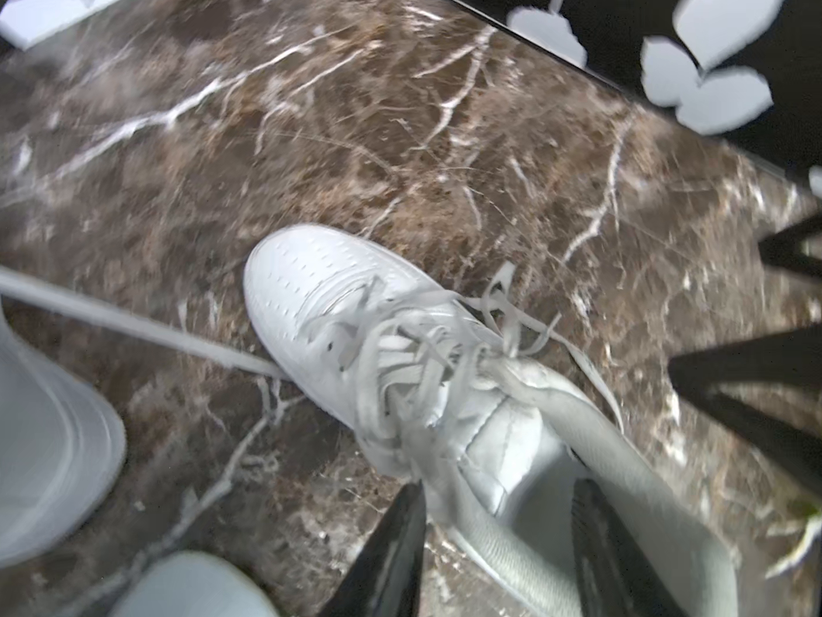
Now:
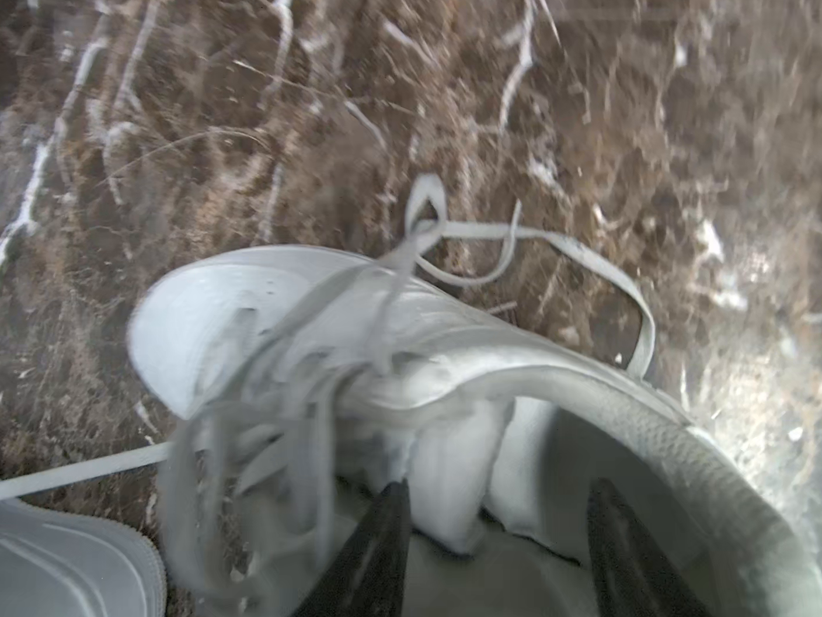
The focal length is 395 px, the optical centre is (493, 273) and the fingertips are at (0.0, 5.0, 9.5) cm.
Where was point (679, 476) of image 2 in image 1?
[658, 505]
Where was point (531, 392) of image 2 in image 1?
[562, 427]
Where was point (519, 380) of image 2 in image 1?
[571, 409]
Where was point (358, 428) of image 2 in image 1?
[480, 380]
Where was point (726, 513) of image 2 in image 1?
[686, 525]
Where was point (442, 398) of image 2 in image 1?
[541, 388]
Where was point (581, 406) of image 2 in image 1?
[604, 442]
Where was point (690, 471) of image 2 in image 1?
[667, 504]
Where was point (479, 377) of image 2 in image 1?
[559, 390]
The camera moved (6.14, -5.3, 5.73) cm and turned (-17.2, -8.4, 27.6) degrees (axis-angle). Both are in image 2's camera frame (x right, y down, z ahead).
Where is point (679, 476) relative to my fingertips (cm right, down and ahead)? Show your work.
Match in image 1: (658, 505)
Lens distortion: small
Without the rotation = (658, 505) rotated by (17.2, 8.4, -27.6) degrees = (774, 272)
Shift in y = 272 - 476 = -204 px
Pixels from centre = 272 - 273 = -1 px
Depth = (focal length * move down - pixels from centre * move ahead) / shift = (395 * (-5.3) - (-1) * 5.73) / (-204) = (-2093.5 - (-5.73)) / (-204) = -2087.77 / (-204) = 10.2 cm
Right of the camera: about 4.8 cm
Down from the camera: about 4.9 cm
From the fingertips = (right, down, depth) - fingertips = (4.8, 4.9, 10.2) - (0.0, 5.0, 9.5) = (4.8, -0.1, 0.7) cm
Is that point where the fingertips would close? maybe
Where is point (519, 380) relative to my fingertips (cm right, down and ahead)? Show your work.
Match in image 1: (571, 409)
Lens distortion: small
Without the rotation = (571, 409) rotated by (17.2, 8.4, -27.6) degrees = (655, 228)
Shift in y = 228 - 380 = -152 px
Pixels from centre = 228 - 273 = -45 px
Depth = (focal length * move down - pixels from centre * move ahead) / shift = (395 * (-5.3) - (-45) * 5.73) / (-152) = (-2093.5 - (-257.85)) / (-152) = -1835.65 / (-152) = 12.1 cm
Right of the camera: about 0.8 cm
Down from the camera: about 3.0 cm
From the fingertips = (right, down, depth) - fingertips = (0.8, 3.0, 12.1) - (0.0, 5.0, 9.5) = (0.8, -2.0, 2.6) cm
Is that point where the fingertips would close? no
